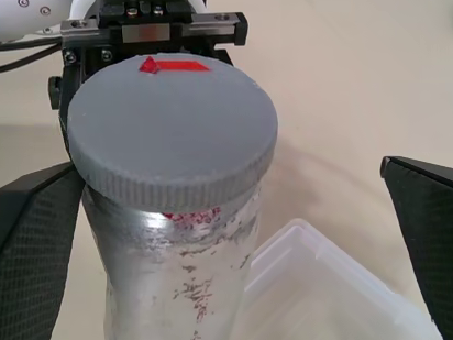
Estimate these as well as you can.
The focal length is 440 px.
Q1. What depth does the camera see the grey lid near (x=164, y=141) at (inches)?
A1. 3.5

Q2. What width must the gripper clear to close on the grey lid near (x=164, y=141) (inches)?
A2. 1.7

